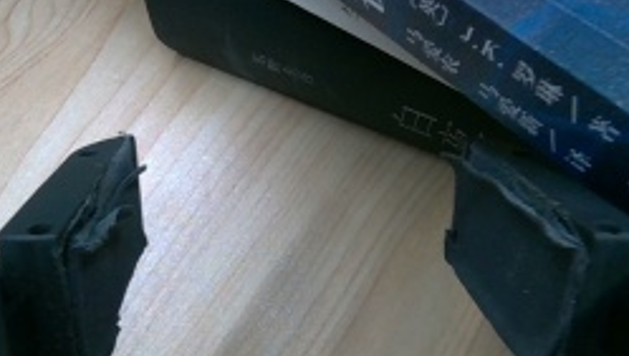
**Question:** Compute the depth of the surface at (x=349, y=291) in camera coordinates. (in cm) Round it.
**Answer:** 13

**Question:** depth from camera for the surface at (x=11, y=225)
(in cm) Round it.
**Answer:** 7

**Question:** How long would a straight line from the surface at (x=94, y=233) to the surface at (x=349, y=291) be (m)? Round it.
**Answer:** 0.07

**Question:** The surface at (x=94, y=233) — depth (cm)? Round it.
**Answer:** 8

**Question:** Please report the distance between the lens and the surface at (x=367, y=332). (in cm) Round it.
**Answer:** 13

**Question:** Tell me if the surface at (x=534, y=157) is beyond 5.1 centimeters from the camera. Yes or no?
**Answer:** yes

